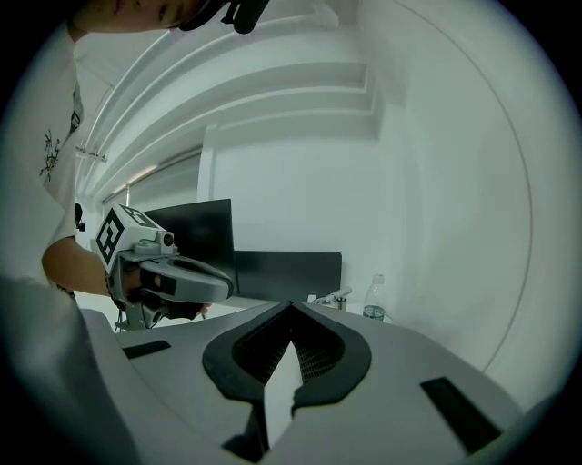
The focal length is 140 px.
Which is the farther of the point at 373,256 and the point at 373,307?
the point at 373,256

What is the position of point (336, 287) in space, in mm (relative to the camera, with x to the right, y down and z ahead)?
(190, 242, 552)

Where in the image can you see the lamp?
[334,297]

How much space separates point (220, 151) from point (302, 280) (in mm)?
801

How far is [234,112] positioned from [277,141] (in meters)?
0.391

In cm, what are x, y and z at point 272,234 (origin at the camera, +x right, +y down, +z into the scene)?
(-9.0, 1.7, 63.1)

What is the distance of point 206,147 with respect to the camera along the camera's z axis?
65.4 cm

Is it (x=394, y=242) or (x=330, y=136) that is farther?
(x=330, y=136)

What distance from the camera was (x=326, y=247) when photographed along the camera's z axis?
1.961ft

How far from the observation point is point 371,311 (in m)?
0.315

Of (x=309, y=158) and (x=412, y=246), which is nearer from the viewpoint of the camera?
(x=412, y=246)

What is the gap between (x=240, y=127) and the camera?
63.8cm

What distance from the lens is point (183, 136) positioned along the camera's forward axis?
71.1cm

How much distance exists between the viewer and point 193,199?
0.897 m

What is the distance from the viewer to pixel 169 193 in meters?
0.952

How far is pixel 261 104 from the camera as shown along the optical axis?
2.019 feet

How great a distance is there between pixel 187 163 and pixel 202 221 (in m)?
0.882

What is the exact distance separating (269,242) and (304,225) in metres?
0.179
